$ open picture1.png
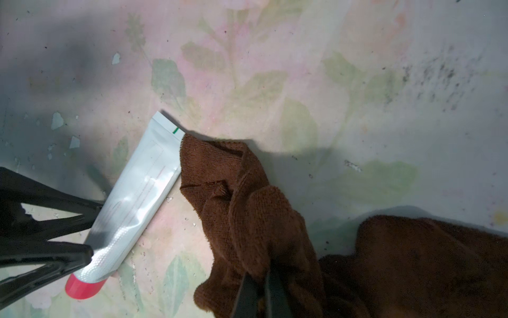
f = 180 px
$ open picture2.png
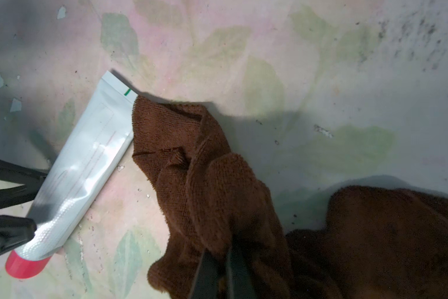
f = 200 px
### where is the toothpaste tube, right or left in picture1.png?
left

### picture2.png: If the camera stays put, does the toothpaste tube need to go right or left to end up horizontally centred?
right

